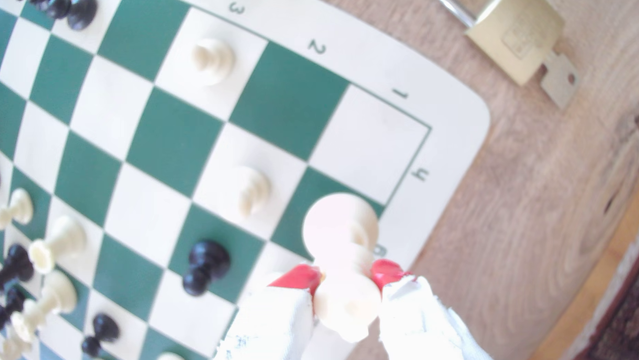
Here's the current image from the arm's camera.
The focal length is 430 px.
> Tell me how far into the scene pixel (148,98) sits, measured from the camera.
0.164 metres
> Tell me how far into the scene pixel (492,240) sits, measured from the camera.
0.177 metres
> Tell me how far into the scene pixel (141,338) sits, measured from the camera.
0.190 metres
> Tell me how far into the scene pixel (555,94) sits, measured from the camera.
0.155 metres
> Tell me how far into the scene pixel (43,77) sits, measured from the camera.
0.160 metres
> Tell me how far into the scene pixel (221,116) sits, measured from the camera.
0.166 metres
